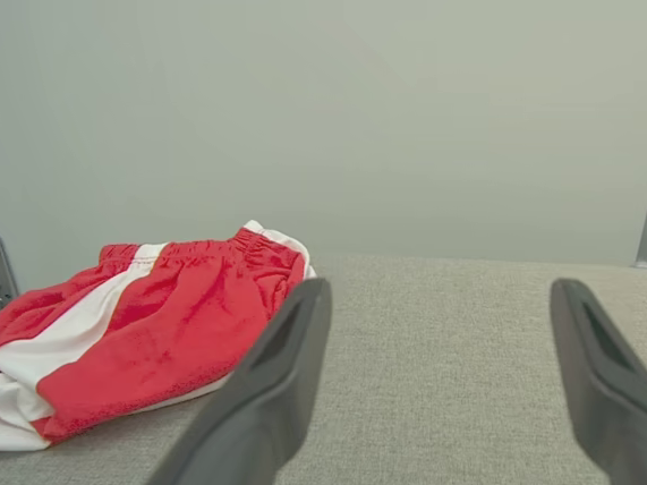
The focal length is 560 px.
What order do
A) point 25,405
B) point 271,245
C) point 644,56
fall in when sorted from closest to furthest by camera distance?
point 25,405 < point 271,245 < point 644,56

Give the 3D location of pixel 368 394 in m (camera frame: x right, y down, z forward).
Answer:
(0.026, 0.089, 0.319)

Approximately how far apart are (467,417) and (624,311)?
0.18m

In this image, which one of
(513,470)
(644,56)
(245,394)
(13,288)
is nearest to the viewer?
(245,394)

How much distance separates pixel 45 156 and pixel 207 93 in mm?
260

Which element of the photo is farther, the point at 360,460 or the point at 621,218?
the point at 621,218

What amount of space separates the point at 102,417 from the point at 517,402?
221 mm

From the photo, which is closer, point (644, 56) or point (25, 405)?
point (25, 405)

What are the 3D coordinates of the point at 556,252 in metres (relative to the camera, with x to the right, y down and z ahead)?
(0.340, 0.013, 0.771)

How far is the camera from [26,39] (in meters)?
0.79

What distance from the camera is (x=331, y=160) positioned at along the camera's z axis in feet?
2.56

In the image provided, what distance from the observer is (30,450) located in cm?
31.0

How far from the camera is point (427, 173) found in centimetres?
76.4

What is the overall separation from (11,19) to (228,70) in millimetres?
281

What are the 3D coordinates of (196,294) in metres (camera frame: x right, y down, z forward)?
(-0.074, 0.031, 0.344)

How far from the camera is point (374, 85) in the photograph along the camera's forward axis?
0.73 meters

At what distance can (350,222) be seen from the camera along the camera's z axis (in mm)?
814

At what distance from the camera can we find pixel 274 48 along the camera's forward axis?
0.74 meters

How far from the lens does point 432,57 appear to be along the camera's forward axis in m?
0.70

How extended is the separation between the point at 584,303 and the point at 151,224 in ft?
2.73

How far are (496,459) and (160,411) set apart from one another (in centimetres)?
18.7

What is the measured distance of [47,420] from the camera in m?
0.31
